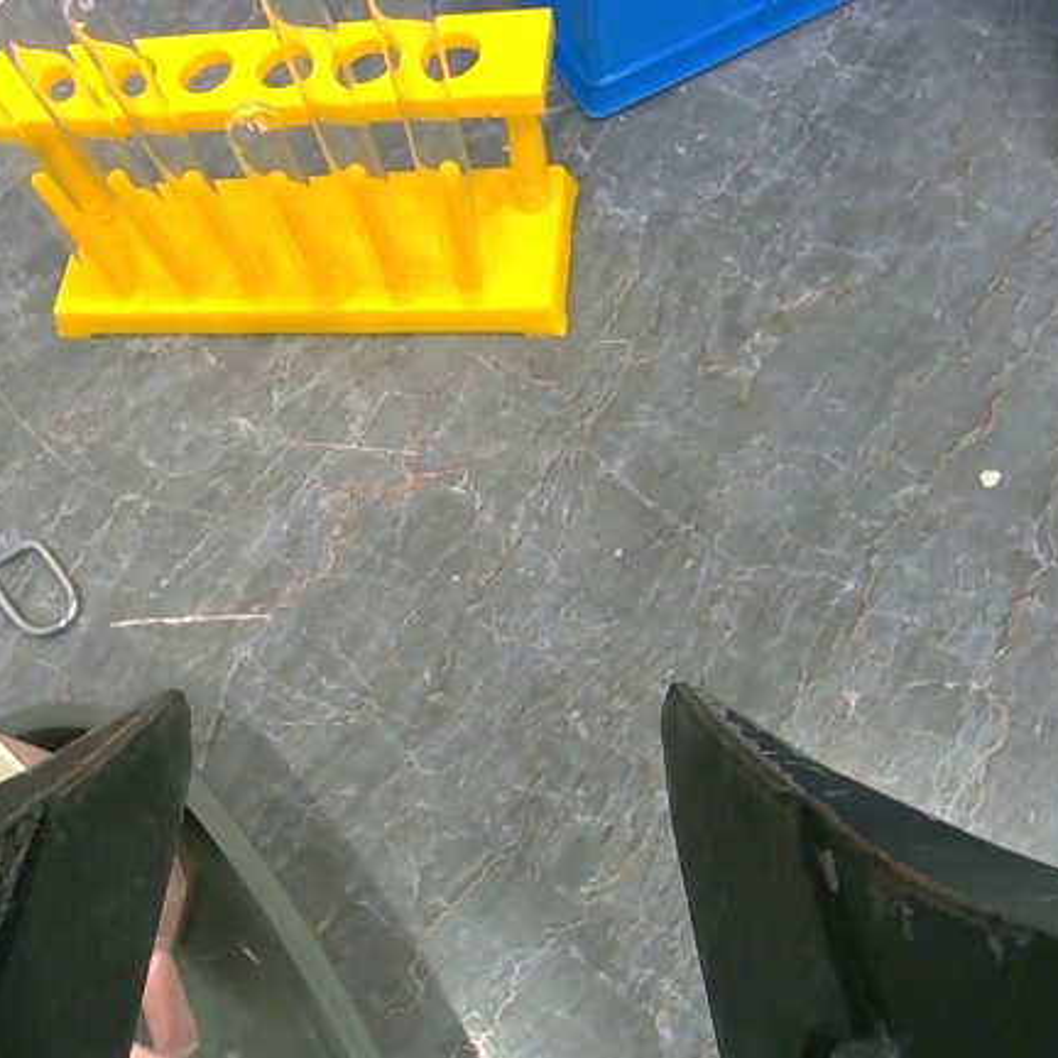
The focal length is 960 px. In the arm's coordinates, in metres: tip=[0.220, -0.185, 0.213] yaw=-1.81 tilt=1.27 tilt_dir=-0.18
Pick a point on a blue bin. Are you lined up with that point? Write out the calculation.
Blue bin: pixel (623, 50)
Where the gripper would land, going straight down: (547, 857)
Gap right in the picture ≈ 0.053 m
Gap up in the picture ≈ 0.325 m
Picture right, in the arm's axes = (cos(yaw), sin(yaw)) = (cos(-1.81), sin(-1.81)) = (-0.237, -0.972)
Picture up, in the arm's axes = (-sin(yaw), cos(yaw)) = (0.972, -0.237)
Move = gap right · picture right + gap up · picture up = 0.053 · (-0.237, -0.972) + 0.325 · (0.972, -0.237) = (0.303, -0.129) m
New position = tip + move = (0.220, -0.185) + (0.303, -0.129) = (0.523, -0.314) m
Length of the move = √(0.303² + (-0.129)²) = 0.329 m
Lined up (within 0.02 m)? 0.329 ≥ 0.02, so no
